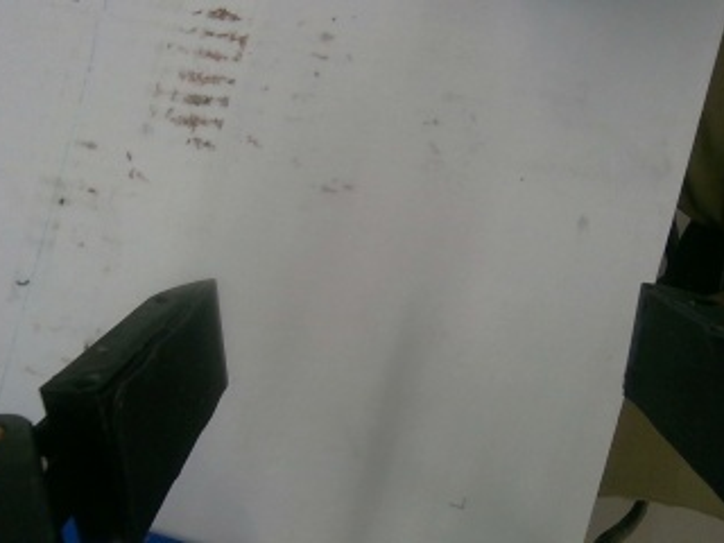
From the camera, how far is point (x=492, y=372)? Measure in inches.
9.2 in.
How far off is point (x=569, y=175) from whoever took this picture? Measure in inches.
9.2 in.
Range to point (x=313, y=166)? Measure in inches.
9.6 in.
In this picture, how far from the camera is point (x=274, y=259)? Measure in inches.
9.6 in.
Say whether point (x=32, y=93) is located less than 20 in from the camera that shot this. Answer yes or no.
Yes.
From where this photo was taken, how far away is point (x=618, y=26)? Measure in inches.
9.1 in.
